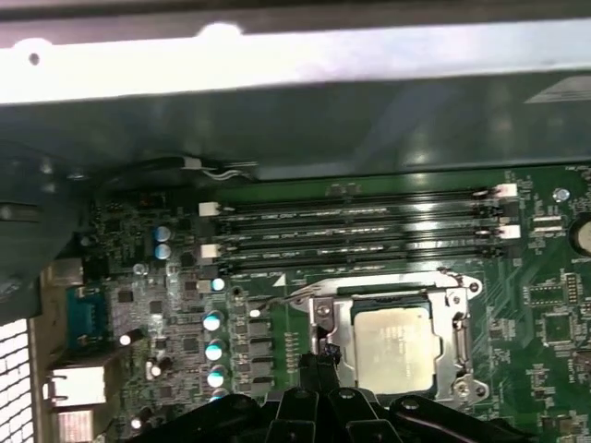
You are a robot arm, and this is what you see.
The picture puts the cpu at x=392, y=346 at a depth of 188 mm.
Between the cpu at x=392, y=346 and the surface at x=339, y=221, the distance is 70 mm.
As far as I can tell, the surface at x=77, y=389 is 164 mm from the camera.
